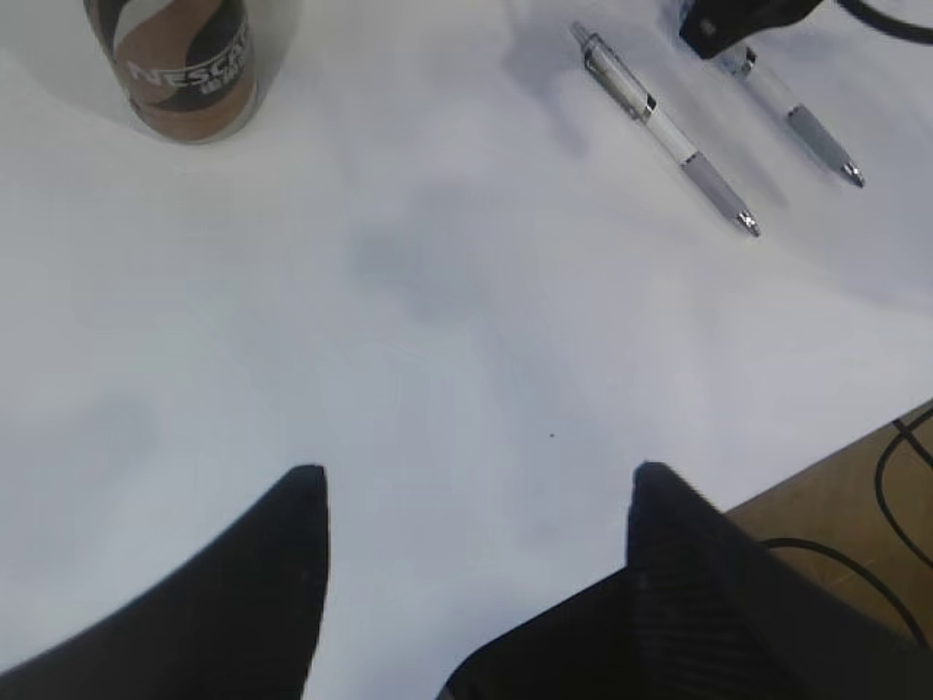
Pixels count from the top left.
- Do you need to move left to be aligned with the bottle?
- yes
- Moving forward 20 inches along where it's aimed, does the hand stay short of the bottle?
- no
